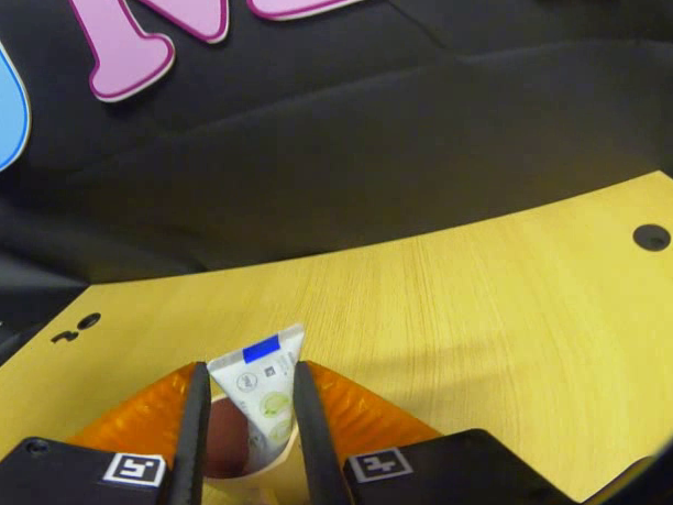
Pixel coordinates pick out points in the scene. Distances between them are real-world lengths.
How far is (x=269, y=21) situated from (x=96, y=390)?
21.02 inches

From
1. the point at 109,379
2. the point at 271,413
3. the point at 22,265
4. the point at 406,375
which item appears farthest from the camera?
the point at 22,265

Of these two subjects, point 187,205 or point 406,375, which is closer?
point 406,375

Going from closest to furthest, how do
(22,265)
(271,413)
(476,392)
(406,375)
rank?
(271,413)
(476,392)
(406,375)
(22,265)

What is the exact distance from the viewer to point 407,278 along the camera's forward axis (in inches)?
15.64

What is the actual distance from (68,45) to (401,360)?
1.713 ft

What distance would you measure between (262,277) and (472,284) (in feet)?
0.944

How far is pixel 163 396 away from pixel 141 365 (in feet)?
1.151

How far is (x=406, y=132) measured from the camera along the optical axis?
0.354 meters

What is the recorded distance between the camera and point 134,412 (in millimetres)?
92

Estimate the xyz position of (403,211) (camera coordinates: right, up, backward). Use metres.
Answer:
(0.083, 0.054, -0.432)

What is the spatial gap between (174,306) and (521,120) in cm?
55.2

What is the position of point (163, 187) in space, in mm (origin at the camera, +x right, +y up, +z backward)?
(-223, 94, -412)

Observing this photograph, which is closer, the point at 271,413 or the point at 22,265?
the point at 271,413

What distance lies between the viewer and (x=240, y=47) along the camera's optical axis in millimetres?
285

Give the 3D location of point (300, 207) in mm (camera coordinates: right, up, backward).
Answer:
(-44, 63, -434)

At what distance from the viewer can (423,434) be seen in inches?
3.61

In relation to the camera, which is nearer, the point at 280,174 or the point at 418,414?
the point at 418,414

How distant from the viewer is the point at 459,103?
0.327 meters

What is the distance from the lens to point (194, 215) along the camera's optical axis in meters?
0.449

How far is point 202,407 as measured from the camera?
10.7 cm

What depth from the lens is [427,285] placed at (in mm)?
376

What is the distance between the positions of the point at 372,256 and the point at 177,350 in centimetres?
28.1
